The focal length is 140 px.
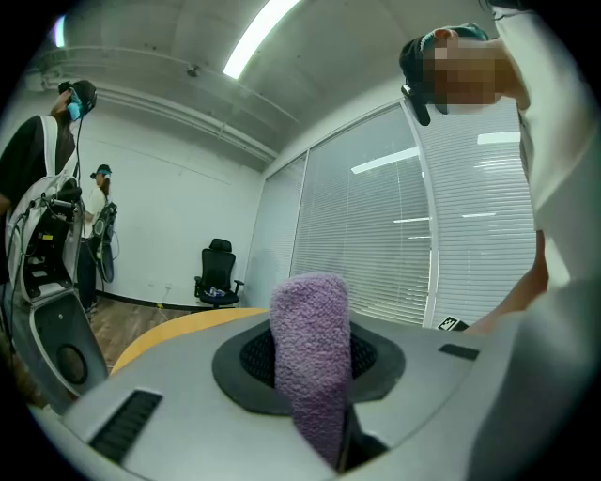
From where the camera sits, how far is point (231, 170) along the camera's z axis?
2303 millimetres

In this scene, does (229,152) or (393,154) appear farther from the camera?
(229,152)

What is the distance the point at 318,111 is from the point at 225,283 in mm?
2993

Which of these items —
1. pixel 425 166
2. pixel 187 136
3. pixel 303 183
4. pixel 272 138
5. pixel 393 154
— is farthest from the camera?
pixel 272 138

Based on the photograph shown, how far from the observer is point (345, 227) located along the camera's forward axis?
1.020 m

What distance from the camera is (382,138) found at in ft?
2.955

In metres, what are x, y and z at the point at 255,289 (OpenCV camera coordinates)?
(-0.653, 0.676, 1.800)

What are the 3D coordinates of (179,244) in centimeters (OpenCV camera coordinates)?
(-187.2, 7.5, 173.4)

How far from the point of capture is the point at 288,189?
172.4cm

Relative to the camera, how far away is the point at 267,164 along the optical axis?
2.629m

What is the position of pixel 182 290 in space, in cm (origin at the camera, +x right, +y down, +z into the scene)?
(-185.7, 78.0, 170.8)

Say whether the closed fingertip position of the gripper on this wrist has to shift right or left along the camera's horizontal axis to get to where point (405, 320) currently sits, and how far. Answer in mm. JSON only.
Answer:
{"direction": "right", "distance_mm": 518}

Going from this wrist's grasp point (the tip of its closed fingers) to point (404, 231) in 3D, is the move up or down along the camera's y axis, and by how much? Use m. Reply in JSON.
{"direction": "up", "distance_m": 0.100}

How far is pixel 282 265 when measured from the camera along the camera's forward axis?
57.63 inches

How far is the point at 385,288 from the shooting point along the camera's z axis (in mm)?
720

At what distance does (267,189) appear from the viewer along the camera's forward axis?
2.272 metres

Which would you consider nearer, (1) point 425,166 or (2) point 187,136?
(1) point 425,166

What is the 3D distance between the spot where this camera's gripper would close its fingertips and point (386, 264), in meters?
0.797

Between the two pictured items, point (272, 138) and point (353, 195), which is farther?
point (272, 138)

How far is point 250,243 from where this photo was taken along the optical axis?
90.10 inches

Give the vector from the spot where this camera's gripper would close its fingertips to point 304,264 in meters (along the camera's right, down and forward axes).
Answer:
(-0.005, 0.165, 1.130)

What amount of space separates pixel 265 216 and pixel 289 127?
184.5cm

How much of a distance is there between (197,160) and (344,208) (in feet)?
8.338

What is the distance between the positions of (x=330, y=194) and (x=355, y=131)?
705 mm

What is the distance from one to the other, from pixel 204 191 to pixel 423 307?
9.535 ft

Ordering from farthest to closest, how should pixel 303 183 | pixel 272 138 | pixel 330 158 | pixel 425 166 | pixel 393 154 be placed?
1. pixel 272 138
2. pixel 303 183
3. pixel 330 158
4. pixel 393 154
5. pixel 425 166

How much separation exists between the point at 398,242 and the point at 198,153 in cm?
304.7
